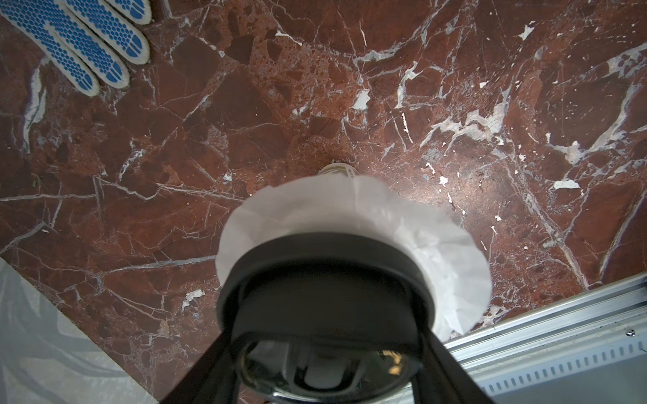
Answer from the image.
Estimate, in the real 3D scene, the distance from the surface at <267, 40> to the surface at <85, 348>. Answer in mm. 586 mm
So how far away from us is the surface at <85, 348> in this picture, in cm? 41.6 cm
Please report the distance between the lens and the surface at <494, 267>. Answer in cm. 28.8 cm
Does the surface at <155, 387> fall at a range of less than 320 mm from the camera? Nope
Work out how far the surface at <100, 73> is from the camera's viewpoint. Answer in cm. 23.8 cm
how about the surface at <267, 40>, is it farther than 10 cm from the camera Yep
